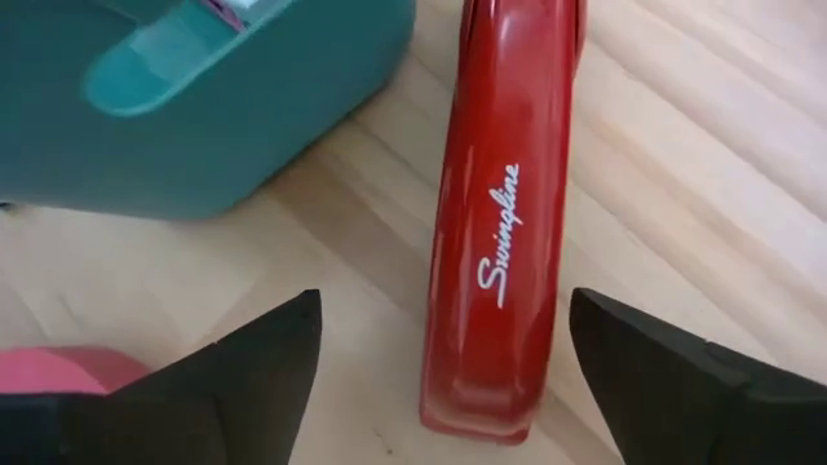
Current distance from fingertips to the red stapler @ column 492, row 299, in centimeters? 1.4 centimeters.
